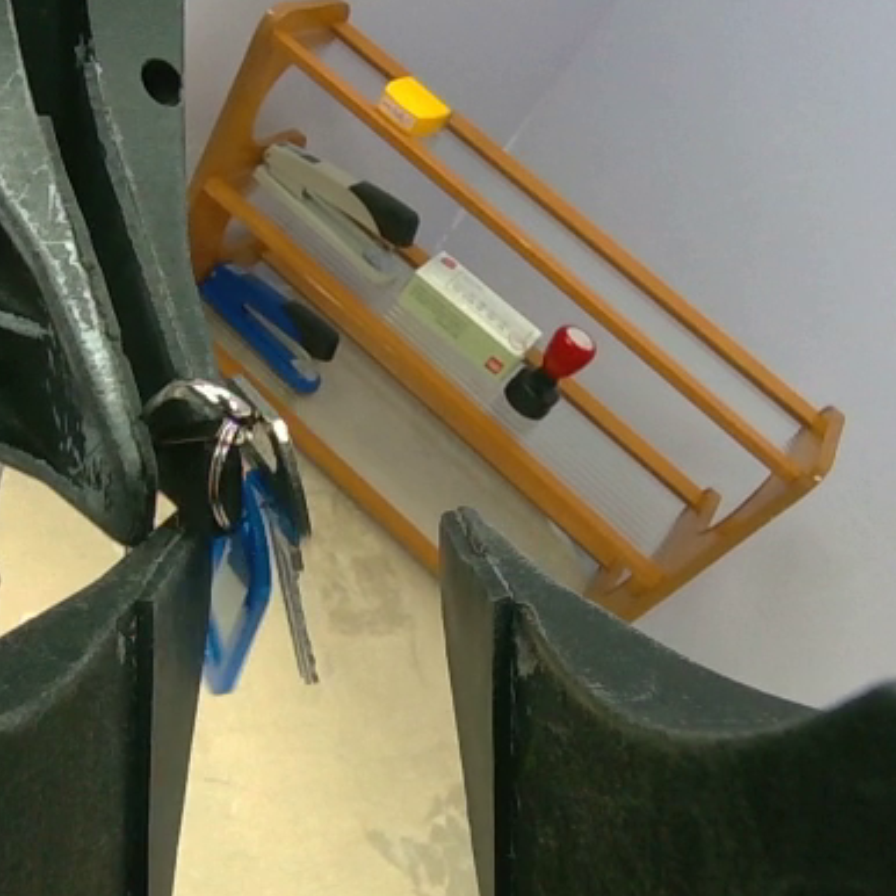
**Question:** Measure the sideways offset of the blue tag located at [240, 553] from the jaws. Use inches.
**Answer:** 0.5 inches to the left

